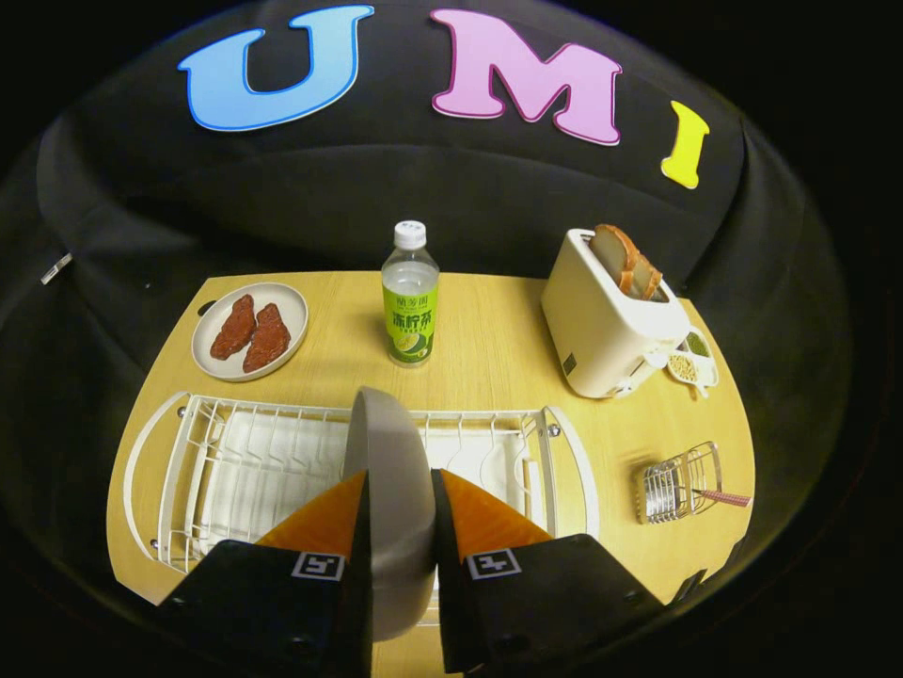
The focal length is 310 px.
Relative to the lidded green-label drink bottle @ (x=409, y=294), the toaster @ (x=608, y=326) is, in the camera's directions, 8.6 in to the right, 1.4 in down and 0.8 in back.
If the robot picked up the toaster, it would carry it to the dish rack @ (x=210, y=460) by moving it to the left in the frame.
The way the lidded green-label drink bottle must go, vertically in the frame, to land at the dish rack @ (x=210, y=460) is down.
